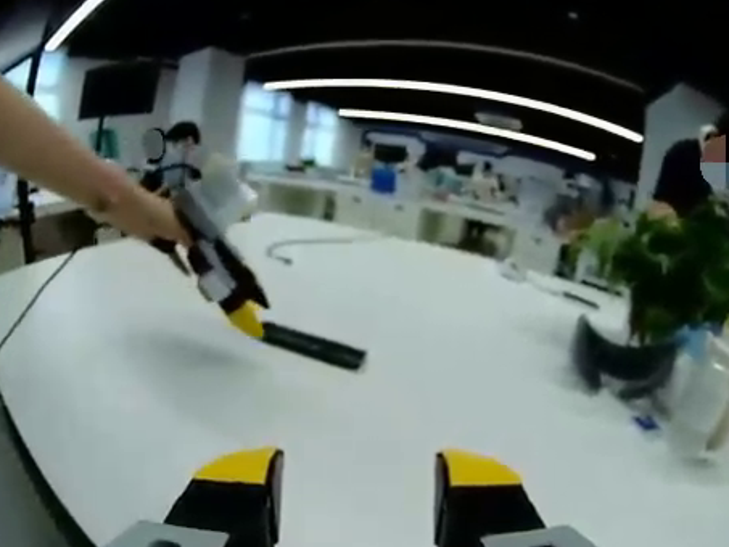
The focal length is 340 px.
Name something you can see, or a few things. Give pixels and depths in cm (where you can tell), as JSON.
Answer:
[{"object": "table", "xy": [481, 356], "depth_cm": 45.9}, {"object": "potted plant", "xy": [667, 292]}, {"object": "remote control", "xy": [313, 346], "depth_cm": 40.6}]

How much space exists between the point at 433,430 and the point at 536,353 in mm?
278

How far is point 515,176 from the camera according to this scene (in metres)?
4.674

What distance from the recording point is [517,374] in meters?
0.421

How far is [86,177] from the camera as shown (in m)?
0.238

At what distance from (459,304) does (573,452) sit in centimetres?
39.8

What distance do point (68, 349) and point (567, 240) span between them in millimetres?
2917

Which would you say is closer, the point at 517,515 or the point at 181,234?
the point at 517,515

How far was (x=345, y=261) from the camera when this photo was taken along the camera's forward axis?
817 millimetres

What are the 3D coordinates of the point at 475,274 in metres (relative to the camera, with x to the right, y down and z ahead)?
(0.295, 0.001, 0.873)

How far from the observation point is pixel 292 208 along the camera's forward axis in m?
3.507

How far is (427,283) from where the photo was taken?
29.01 inches

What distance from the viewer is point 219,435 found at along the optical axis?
0.256m

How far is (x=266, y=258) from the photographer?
0.762 meters

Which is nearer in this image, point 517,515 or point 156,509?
point 517,515

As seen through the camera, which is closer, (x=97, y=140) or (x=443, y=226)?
(x=97, y=140)

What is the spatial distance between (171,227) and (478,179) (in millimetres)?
5144

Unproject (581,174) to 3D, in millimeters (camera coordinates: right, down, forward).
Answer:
(3276, -1519, 4224)
